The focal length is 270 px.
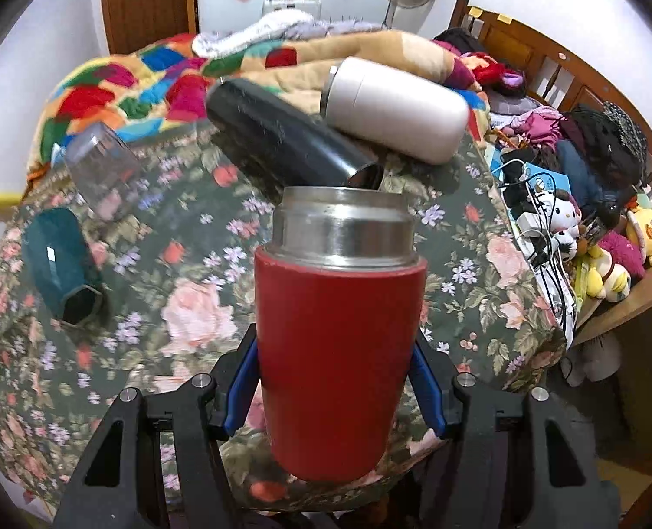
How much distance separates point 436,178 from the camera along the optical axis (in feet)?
0.817

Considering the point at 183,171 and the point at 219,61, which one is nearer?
the point at 183,171

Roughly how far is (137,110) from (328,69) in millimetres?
471

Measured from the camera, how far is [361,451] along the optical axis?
0.285ft

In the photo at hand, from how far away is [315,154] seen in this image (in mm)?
168

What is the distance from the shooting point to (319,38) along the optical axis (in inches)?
20.33

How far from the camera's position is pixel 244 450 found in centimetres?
13.1

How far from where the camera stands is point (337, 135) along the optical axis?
7.04 inches

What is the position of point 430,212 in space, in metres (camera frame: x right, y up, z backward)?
(0.094, 0.047, -0.226)

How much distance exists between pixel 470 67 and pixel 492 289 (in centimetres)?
96.2

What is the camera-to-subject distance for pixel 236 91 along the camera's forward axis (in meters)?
0.200

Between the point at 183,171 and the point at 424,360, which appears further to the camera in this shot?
the point at 183,171

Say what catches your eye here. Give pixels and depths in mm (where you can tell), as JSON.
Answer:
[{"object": "red cup", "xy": [338, 354], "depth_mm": 76}, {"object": "white flask", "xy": [399, 109], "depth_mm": 202}, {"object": "black flask", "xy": [282, 142], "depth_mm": 177}, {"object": "floral cloth", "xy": [195, 293], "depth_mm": 174}, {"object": "teal cup", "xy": [63, 265]}, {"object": "clear glass", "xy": [102, 168]}]

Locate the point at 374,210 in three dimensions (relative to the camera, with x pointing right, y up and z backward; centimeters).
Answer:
(1.4, 1.6, -7.7)

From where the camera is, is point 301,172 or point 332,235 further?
point 301,172

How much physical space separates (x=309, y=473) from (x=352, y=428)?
37mm

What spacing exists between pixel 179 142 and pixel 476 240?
324 millimetres

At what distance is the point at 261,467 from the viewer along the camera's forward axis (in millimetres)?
127
